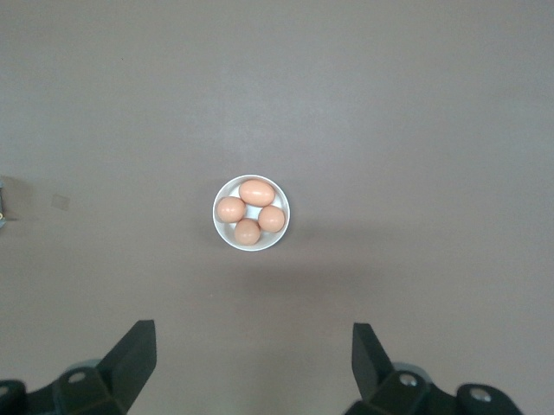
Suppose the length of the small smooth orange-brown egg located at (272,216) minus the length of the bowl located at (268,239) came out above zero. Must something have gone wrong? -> yes
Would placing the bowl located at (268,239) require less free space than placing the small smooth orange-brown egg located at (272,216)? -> no
